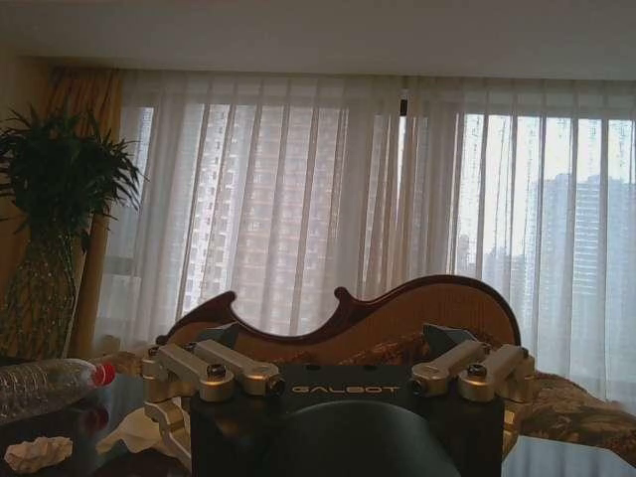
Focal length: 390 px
camera-to-point (112, 247) distance (m): 2.69
camera-to-point (130, 63) distance (m): 2.53
dist point (548, 293) to point (538, 79) (m): 1.25
